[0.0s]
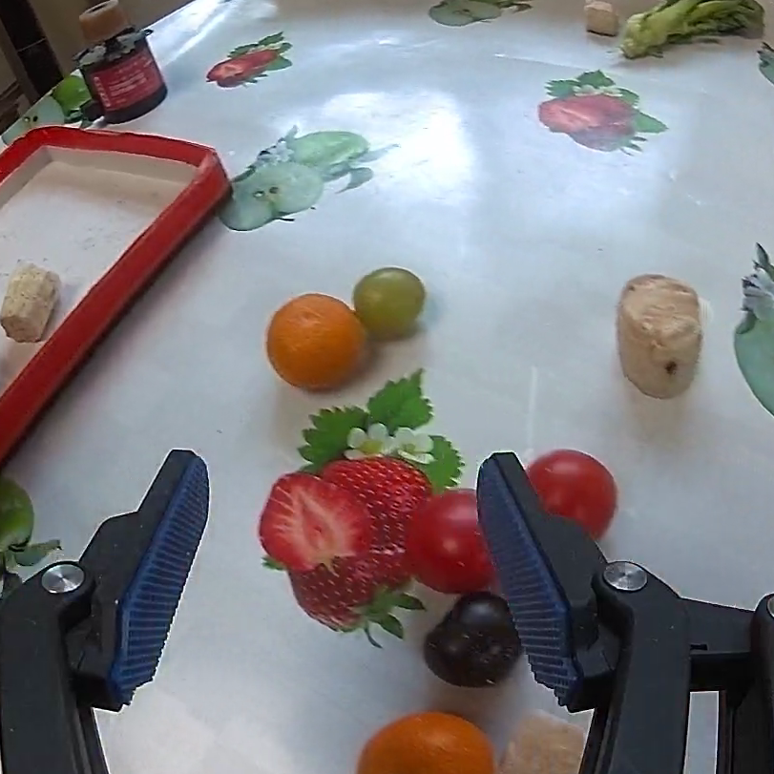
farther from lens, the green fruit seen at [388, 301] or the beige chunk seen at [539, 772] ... green fruit
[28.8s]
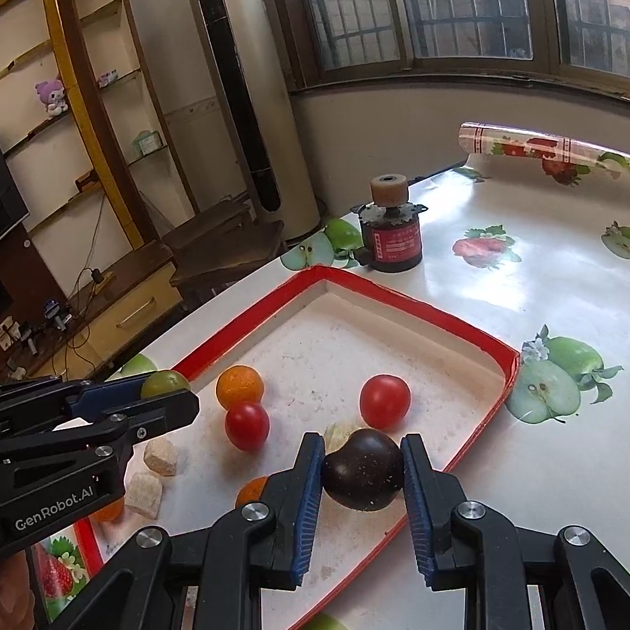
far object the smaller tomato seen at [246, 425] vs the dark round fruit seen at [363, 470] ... smaller tomato
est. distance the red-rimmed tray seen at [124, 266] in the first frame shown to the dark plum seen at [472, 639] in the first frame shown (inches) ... 8.2
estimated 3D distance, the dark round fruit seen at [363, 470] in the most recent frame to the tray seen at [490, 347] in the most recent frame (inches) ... 6.0
